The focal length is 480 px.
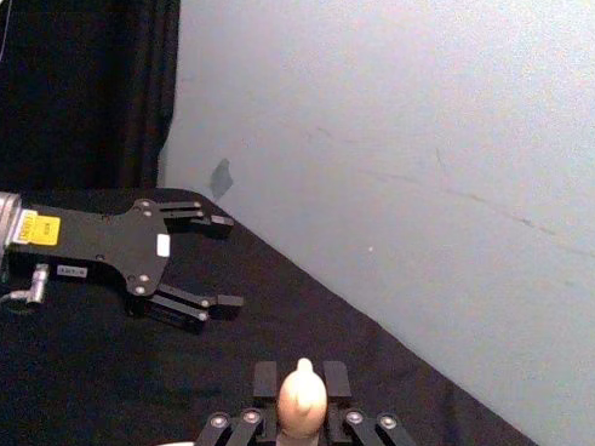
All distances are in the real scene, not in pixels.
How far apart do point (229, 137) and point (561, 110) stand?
49.3cm

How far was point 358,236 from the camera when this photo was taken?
1.870ft

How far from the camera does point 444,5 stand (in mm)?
465

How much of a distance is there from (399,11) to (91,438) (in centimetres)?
48.2

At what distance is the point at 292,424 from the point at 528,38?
1.295ft

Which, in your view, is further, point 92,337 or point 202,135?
point 202,135

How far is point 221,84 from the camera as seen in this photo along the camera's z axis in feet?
2.538

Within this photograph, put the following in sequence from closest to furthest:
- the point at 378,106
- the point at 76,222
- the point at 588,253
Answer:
the point at 76,222, the point at 588,253, the point at 378,106

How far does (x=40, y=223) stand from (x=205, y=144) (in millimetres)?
546

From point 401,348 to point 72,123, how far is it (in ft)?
2.353

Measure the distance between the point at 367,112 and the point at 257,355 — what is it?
0.294 meters

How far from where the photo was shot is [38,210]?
30.5cm

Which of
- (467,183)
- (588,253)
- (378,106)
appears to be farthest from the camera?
(378,106)

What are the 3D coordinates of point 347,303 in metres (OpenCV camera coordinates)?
(0.059, 0.097, 0.577)

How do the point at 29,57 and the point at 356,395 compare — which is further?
the point at 29,57

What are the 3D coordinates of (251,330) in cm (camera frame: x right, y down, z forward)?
(-4.7, 11.0, 48.5)

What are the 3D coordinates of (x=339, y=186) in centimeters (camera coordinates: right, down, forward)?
(5.1, -4.5, 58.7)

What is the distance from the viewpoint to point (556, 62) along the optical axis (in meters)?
0.394

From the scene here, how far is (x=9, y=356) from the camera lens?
0.370 m

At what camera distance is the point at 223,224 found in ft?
1.199

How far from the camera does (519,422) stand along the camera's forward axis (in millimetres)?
438

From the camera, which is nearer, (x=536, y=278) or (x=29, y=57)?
(x=536, y=278)

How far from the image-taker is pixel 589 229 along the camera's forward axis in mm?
384
